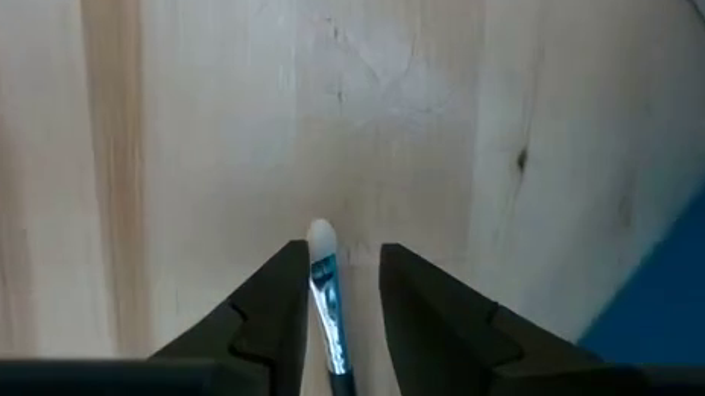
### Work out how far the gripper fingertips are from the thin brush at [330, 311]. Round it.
Looks like 0.02 meters.

